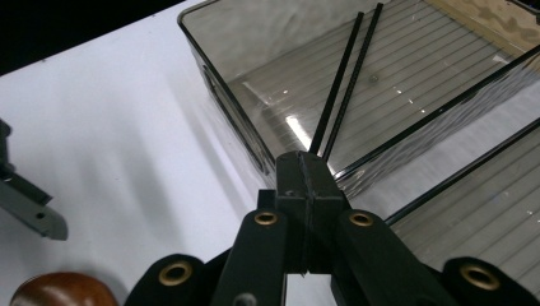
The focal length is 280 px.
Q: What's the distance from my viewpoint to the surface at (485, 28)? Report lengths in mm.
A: 255
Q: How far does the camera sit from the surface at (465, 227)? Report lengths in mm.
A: 179
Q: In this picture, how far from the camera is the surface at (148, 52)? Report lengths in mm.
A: 291
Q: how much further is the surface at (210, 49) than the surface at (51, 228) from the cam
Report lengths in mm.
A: 95
